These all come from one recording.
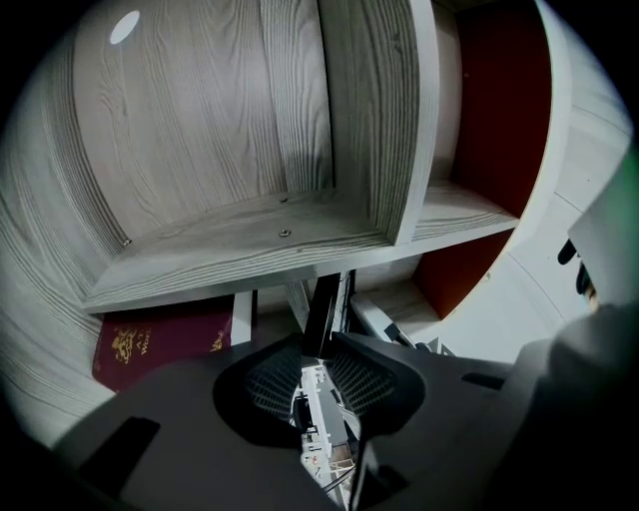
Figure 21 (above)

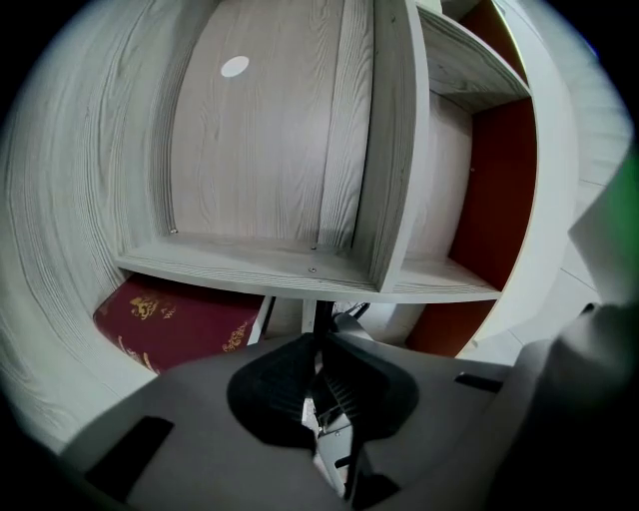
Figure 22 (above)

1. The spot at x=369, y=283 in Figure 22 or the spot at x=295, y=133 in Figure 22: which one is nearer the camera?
the spot at x=369, y=283 in Figure 22
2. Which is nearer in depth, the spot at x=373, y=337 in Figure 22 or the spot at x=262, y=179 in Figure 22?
the spot at x=262, y=179 in Figure 22
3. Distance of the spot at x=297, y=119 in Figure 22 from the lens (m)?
0.161 metres
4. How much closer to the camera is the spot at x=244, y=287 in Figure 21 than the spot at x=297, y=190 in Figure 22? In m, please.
0.127 metres
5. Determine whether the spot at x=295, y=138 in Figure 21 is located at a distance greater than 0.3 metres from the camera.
no
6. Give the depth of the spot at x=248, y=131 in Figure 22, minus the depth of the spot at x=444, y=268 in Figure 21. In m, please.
-0.087 metres
